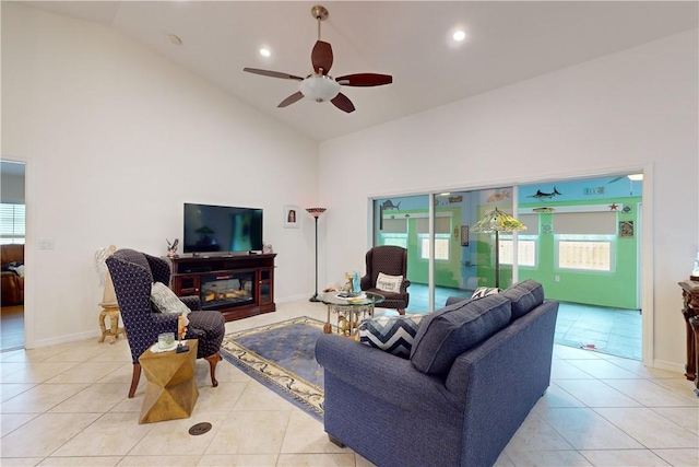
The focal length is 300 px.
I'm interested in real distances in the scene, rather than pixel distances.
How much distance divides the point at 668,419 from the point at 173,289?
5.20m

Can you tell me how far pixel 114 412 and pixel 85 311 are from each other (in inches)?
90.3

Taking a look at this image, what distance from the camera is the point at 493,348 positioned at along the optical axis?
1.44m

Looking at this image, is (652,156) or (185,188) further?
(185,188)

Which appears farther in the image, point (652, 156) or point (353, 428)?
point (652, 156)

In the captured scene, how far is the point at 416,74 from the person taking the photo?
12.9 ft

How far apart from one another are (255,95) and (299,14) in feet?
6.81

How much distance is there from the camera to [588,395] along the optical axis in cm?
250

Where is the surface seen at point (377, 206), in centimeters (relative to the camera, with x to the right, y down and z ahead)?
(53, -52, 571)

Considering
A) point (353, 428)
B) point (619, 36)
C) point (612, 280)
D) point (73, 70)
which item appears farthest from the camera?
point (612, 280)

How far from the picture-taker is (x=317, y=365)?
9.65ft

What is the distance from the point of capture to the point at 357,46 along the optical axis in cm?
353

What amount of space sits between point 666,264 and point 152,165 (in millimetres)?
6280

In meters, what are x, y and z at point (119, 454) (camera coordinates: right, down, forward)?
(-1.39, 1.33, 1.80)

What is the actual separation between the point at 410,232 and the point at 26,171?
538cm

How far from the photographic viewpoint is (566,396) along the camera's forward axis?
2.48 metres

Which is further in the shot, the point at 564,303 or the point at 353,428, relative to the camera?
the point at 564,303

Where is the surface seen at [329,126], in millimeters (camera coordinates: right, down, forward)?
(-386, -2045, 5703)

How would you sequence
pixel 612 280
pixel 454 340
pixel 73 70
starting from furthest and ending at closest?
pixel 612 280, pixel 73 70, pixel 454 340

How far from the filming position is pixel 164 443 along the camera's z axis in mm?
1901

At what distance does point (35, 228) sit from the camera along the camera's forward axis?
347cm

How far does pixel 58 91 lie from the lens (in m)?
3.59

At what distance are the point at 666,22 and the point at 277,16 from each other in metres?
3.84
